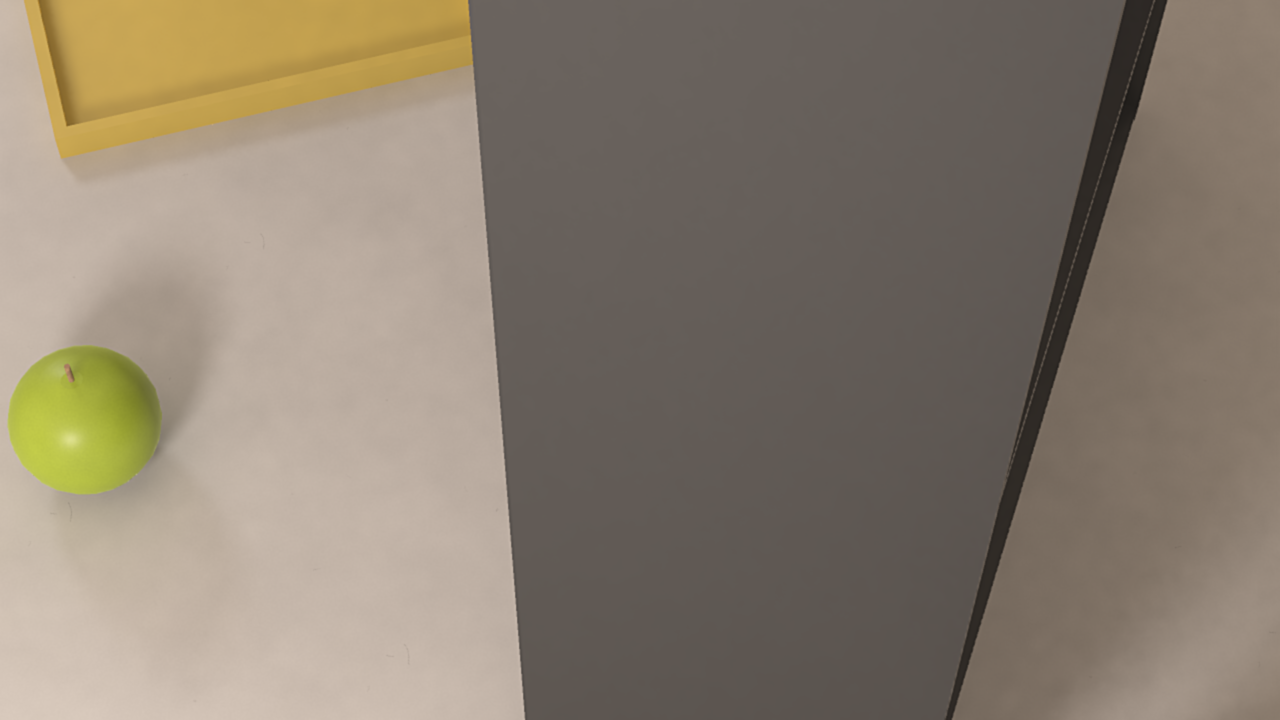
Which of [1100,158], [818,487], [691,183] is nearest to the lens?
[691,183]

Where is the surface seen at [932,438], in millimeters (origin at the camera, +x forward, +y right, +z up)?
(642, 82, -22)

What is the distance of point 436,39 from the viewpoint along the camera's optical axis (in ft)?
3.794

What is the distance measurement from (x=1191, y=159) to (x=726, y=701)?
1.460 ft

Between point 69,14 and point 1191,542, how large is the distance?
24.16 inches

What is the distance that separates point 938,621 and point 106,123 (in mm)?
561

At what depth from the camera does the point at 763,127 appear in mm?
563

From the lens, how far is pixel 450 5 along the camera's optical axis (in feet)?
3.840

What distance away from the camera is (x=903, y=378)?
62.5cm

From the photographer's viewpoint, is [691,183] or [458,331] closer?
[691,183]

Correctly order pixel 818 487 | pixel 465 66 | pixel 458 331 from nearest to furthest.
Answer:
pixel 818 487, pixel 458 331, pixel 465 66

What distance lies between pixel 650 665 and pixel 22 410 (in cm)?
31.8

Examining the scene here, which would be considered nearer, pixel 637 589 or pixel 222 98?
pixel 637 589

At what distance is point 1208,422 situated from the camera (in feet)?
3.368

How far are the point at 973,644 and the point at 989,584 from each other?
0.099 ft

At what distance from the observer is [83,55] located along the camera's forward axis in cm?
114.9

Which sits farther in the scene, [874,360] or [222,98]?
[222,98]

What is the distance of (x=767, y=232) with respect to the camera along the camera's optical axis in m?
0.595

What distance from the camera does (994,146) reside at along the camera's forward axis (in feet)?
1.772

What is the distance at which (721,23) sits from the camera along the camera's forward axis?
1.768 feet

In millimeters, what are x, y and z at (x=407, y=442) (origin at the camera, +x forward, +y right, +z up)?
(1018, -104, -37)

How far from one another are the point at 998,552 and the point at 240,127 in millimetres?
429

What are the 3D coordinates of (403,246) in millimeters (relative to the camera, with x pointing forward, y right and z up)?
(1083, -112, 54)
